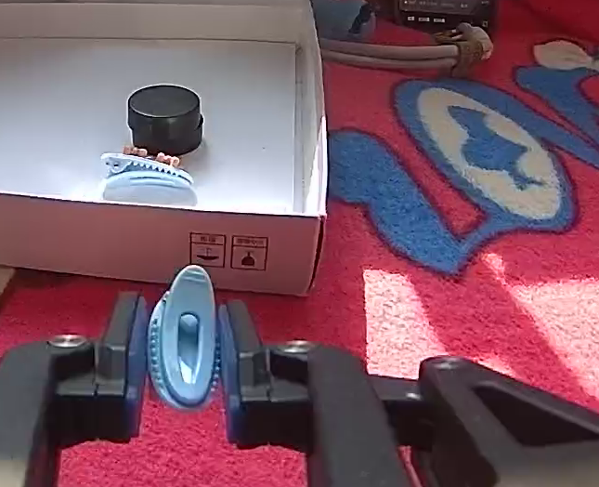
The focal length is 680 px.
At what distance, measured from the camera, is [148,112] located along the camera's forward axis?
0.973 feet

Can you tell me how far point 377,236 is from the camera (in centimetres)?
27.9

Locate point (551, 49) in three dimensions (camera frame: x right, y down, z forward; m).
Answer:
(0.177, -0.126, 0.443)

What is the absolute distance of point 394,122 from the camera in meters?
0.346

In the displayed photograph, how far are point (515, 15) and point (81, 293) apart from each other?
38.6 cm

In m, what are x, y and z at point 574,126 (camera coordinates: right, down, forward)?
(0.153, -0.059, 0.358)

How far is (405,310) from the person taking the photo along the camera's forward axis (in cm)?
24.6

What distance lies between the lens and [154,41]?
408mm

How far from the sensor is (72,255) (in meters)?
0.235

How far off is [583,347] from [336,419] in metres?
0.180

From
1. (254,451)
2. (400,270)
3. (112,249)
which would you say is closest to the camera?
(254,451)

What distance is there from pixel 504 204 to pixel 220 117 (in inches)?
5.68

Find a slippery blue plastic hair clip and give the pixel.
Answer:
[184,337]

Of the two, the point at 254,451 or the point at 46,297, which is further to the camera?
the point at 46,297

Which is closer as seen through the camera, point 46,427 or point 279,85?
point 46,427

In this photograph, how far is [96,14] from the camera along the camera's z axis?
401 millimetres

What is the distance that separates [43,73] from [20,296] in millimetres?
184

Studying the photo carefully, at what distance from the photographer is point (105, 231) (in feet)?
0.746
